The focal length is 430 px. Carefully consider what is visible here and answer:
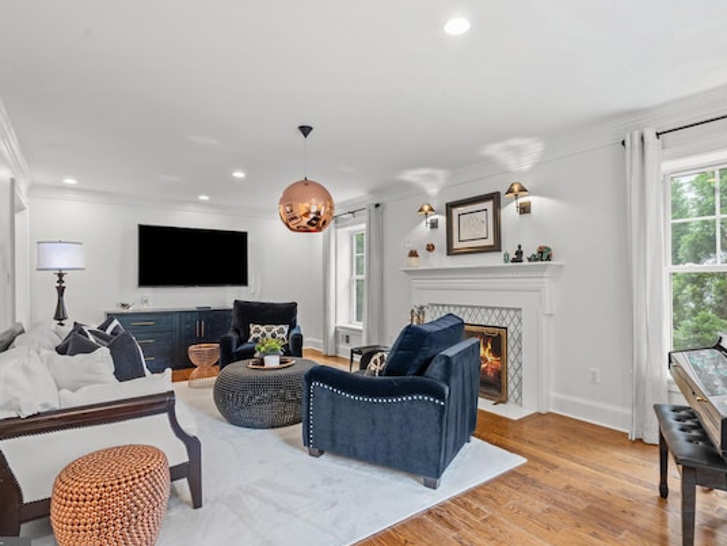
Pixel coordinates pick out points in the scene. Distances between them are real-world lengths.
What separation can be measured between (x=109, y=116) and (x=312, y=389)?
8.48 ft

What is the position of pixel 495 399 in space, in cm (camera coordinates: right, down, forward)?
(132, 126, 426)

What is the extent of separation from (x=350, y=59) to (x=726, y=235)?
2.90 meters

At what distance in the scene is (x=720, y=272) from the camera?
308cm

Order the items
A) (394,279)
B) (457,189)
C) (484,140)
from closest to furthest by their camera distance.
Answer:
(484,140) → (457,189) → (394,279)

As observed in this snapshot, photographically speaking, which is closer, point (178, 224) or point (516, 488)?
point (516, 488)

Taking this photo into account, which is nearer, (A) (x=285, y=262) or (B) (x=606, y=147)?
(B) (x=606, y=147)

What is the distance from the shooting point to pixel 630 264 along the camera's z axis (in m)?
3.34

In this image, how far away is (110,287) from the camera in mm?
6060

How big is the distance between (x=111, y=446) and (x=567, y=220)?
3761 millimetres

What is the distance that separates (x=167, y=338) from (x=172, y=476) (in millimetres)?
4078

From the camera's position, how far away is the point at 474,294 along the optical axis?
4.58m

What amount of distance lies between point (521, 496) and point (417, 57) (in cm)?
256

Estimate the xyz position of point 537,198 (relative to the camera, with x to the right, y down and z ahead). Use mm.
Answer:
(1668, -706, 4101)

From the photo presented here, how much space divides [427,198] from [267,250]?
10.7 ft

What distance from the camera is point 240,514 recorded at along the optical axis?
7.17 ft

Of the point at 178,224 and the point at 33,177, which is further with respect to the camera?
the point at 178,224

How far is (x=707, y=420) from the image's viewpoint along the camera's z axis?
5.59ft

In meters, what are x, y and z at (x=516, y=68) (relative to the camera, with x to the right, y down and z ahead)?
(0.93, -1.24, 2.62)

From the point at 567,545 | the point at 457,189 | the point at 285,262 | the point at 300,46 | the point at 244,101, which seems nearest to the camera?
the point at 567,545

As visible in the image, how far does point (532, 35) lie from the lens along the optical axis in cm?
227

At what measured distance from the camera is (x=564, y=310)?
3.87 m

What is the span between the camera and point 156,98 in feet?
9.96
